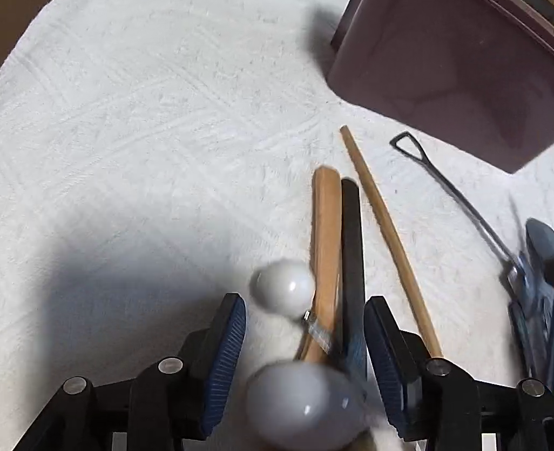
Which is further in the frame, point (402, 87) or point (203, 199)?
point (402, 87)

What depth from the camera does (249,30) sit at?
206mm

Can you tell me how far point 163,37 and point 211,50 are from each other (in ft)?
0.114

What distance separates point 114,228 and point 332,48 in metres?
0.195

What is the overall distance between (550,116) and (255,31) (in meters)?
0.217

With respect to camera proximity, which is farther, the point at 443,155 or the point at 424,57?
the point at 443,155

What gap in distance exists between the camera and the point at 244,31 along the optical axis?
0.670 feet

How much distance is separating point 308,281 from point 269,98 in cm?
10.9

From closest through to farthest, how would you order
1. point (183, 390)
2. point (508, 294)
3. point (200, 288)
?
point (183, 390), point (200, 288), point (508, 294)

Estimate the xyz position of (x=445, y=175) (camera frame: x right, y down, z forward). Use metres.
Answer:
(0.109, -0.032, 0.196)

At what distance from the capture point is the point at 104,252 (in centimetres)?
12.2

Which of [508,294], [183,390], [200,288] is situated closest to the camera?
[183,390]

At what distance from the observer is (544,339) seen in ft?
0.516

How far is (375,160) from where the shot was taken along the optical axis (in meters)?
0.182

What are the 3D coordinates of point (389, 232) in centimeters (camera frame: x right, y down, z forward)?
(5.6, 0.4, 15.9)

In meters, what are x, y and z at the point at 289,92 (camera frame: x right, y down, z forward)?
(0.006, -0.079, 0.187)

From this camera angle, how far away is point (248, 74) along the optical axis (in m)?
0.185

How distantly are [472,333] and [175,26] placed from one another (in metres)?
0.265

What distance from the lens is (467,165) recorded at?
20.7 centimetres

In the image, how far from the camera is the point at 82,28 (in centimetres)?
17.0

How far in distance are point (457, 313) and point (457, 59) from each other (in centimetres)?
14.0

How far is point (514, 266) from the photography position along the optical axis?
0.581 feet

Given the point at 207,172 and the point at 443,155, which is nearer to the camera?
the point at 207,172
